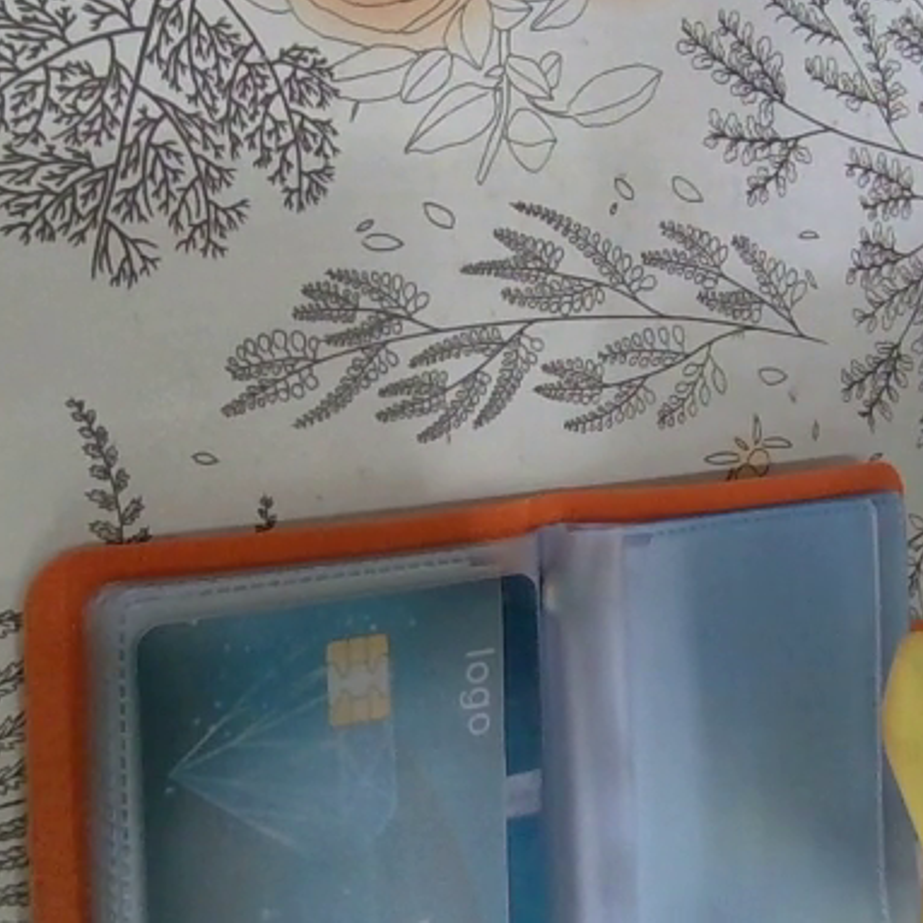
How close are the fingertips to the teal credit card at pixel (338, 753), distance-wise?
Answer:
3.1 cm.
